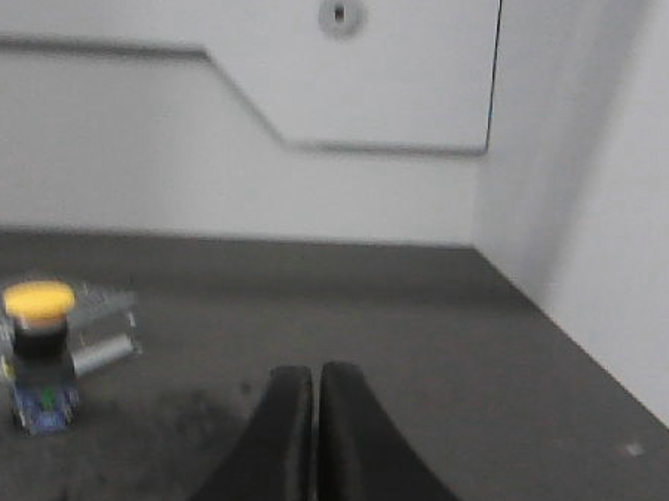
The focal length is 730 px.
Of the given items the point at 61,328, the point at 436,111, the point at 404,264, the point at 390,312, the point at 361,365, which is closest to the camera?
the point at 61,328

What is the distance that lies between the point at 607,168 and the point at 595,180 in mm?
22

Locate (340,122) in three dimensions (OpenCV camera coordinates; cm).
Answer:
(0.8, -16.6, 94.6)

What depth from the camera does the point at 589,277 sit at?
0.613 meters

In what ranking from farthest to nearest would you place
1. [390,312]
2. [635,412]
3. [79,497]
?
1. [390,312]
2. [635,412]
3. [79,497]

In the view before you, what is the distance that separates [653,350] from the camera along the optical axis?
50.4cm

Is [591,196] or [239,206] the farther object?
[239,206]

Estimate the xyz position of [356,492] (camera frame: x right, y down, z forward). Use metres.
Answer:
(0.002, 0.026, 0.081)

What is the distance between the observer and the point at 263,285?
0.762 metres

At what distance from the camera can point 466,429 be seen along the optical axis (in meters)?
0.461

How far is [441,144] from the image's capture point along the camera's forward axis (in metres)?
0.960

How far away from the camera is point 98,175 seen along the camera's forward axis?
974mm

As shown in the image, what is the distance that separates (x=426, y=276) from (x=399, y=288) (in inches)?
2.55

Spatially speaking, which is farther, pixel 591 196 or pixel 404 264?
pixel 404 264

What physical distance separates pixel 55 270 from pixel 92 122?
25.9 cm

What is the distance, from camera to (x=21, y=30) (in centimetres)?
90.0

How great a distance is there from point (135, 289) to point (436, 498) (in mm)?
682

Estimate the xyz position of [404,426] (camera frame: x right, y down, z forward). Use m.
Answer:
(0.043, 0.110, 0.462)

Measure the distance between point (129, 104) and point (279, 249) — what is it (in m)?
0.277

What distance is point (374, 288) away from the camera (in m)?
0.768

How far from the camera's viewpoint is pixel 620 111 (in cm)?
57.4

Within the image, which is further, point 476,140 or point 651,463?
point 476,140

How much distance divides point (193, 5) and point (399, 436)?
0.888 metres
